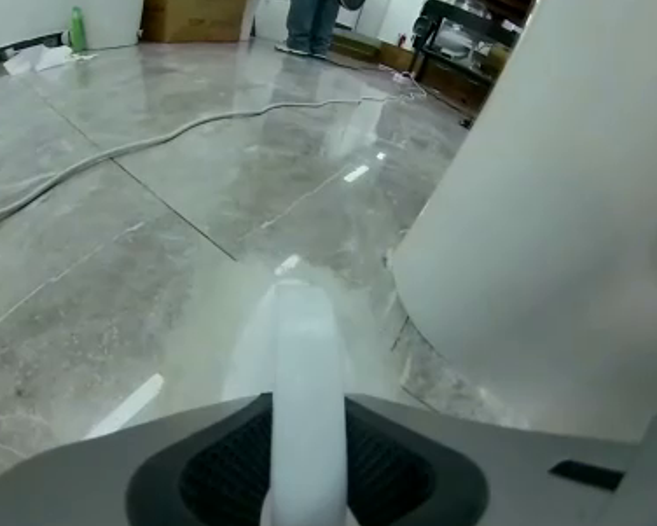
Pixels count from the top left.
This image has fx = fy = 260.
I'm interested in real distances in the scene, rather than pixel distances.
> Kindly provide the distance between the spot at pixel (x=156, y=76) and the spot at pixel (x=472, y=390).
89.9 cm or so.
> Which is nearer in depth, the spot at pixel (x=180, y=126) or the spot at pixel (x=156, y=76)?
The nearer one is the spot at pixel (x=180, y=126).
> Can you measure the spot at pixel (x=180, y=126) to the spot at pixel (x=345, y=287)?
About 36.1 cm.
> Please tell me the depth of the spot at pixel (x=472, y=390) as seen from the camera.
Maybe 20.2 cm.
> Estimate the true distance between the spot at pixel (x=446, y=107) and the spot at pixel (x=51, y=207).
Straight line: 190.9 cm.
